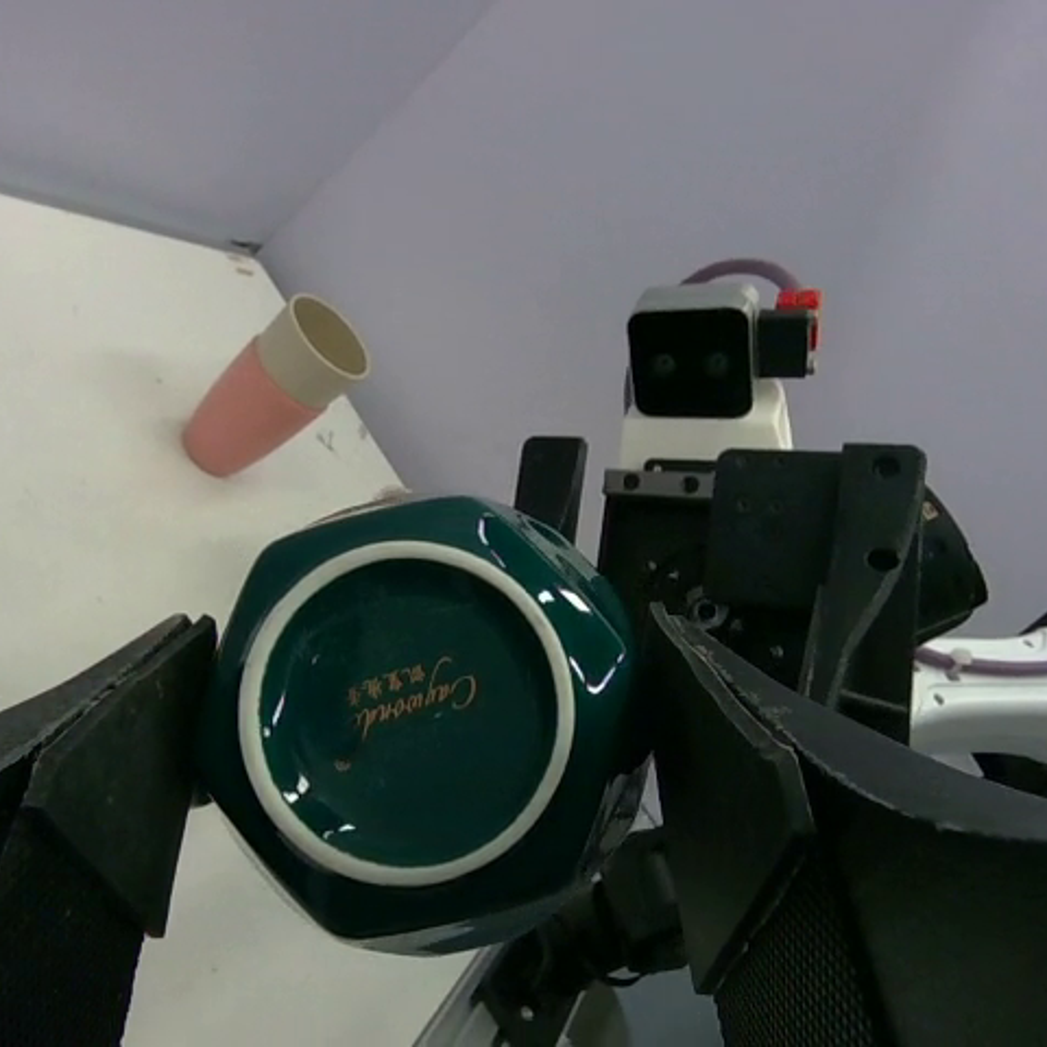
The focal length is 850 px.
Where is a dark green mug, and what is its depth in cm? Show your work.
Location: (419, 753)
Opposite edges: (399, 501), (435, 951)
Size in pixels = sqrt((435 - 399)^2 + (951 - 501)^2) = 451 px
True size ≈ 6.5 cm
Distance = focal length * true size / size in pixels = 850 * 6.5 / 451 = 12.3 cm
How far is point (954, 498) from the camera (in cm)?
77.4
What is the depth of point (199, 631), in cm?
13.9
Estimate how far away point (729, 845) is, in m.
0.094
